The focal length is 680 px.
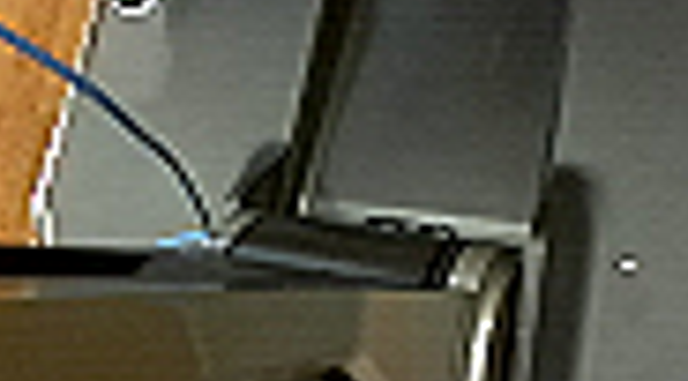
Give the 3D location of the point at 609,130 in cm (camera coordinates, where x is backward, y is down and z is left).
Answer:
(-39.4, -3.7, -16.1)

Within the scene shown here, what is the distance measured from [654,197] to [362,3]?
27.3 centimetres

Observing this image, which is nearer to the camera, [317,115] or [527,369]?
[527,369]

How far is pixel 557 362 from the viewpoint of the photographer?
369 mm

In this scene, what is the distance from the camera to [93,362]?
159 mm

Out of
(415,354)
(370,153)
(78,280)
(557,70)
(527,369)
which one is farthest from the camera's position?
(370,153)

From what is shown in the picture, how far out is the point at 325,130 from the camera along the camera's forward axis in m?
0.523

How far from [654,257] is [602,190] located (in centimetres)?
5.0

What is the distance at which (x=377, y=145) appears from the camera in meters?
0.501

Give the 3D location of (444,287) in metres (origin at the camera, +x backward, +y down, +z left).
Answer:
(-0.324, 0.047, -0.049)

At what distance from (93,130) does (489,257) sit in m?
0.390

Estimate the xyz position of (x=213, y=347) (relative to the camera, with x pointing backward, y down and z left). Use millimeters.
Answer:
(-188, 42, 34)

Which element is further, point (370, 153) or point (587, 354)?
point (370, 153)

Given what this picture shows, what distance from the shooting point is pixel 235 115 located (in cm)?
53.7

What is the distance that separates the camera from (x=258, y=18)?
1.783ft

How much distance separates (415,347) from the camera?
287 millimetres

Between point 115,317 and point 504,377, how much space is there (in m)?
0.231

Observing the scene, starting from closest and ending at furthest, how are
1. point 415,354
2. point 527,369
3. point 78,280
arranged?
point 78,280
point 415,354
point 527,369

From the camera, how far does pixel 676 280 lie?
0.356 m

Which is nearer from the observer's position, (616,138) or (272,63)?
(616,138)

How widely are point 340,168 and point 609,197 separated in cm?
20.6

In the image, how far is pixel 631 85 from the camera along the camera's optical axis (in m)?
0.395

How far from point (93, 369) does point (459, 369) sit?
0.640ft
